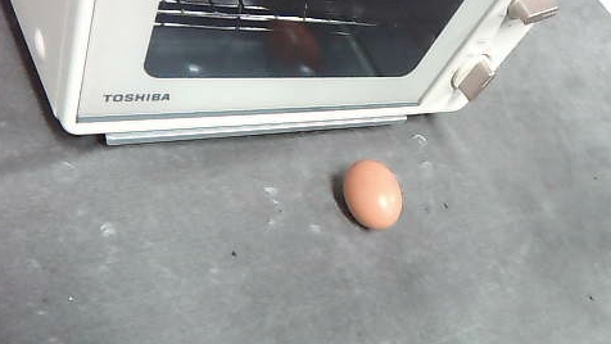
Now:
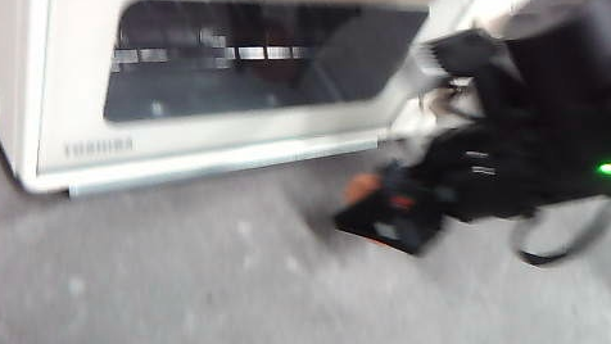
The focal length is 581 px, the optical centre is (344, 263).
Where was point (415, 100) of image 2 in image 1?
[447, 75]
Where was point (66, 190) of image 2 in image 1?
[103, 138]
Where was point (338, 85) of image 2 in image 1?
[371, 59]
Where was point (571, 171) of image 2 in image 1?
moved
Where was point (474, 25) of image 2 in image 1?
[511, 0]
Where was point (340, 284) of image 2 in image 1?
[361, 250]
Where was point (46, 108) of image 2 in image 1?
[90, 53]
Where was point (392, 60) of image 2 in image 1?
[426, 32]
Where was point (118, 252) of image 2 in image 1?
[149, 202]
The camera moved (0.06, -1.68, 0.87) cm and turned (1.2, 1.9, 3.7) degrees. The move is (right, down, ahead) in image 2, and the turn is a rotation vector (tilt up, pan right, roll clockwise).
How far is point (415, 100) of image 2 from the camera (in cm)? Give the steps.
Same point in image 1: (447, 75)
Lens distortion: small
Without the rotation = (447, 75) rotated by (-1.2, -1.9, -3.7) degrees = (415, 84)
Disparity in y = 84 - 100 = -16 px
Pixels from centre = 84 - 263 = -179 px
Depth = (focal length × move down - pixels from centre × move ahead) / disparity = (581 × (-1.68) - (-179) × 0.87) / (-16) = (-976.08 - (-155.73)) / (-16) = -820.35 / (-16) = 51.3 cm
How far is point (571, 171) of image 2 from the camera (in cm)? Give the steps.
Same point in image 1: it moved, so can't triangulate
Depth by eye ≈ 32.4 cm
